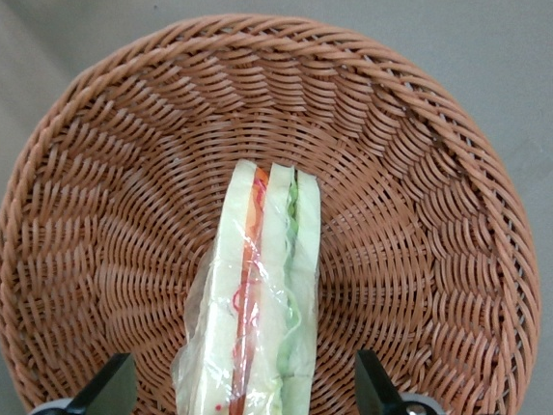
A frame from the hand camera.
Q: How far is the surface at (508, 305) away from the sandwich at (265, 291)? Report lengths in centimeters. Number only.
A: 11.5
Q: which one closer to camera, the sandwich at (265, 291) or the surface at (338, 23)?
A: sandwich at (265, 291)
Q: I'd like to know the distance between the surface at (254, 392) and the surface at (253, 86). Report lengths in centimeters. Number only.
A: 15.8
